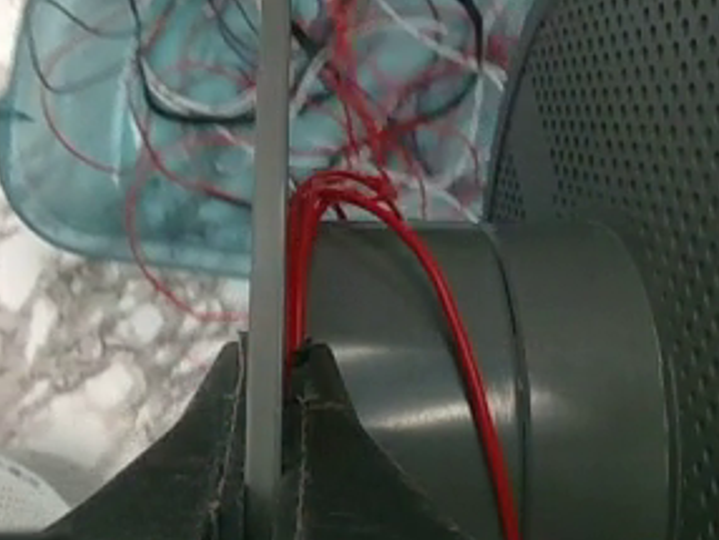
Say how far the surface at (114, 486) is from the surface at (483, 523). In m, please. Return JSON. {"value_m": 0.081}
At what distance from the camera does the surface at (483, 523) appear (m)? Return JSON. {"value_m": 0.157}
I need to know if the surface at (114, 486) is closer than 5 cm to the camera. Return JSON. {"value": false}
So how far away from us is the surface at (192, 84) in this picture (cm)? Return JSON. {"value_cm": 61.9}
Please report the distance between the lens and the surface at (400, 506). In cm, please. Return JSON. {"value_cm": 8.7}
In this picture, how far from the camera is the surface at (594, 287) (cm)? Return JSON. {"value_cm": 16.9}
